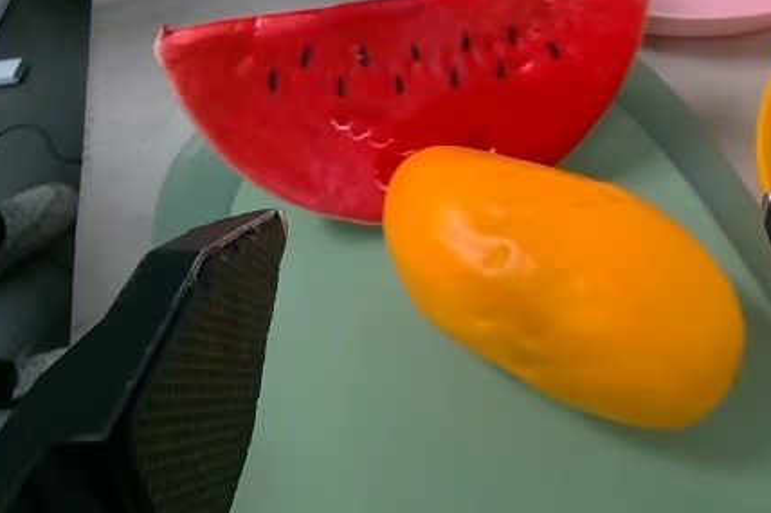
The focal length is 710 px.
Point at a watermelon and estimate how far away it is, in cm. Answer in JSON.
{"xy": [501, 60], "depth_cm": 23.3}
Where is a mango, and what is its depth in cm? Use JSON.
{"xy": [550, 270], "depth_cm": 17.5}
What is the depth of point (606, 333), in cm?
17.0
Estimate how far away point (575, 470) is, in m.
0.19
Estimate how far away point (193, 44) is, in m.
0.21
